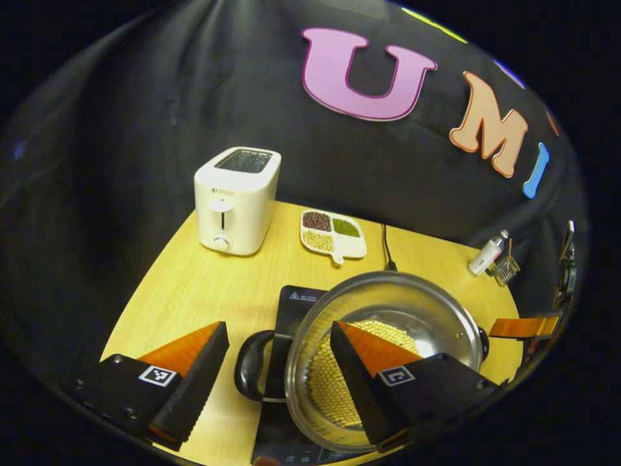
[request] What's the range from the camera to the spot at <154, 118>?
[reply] ~0.331 metres.
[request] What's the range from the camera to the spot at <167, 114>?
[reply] ~0.350 metres.
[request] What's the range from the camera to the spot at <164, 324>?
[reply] ~0.193 metres.
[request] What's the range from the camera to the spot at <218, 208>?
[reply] ~0.264 metres.
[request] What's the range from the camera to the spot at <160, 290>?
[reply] ~0.231 metres.
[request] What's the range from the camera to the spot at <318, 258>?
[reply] ~0.406 metres.
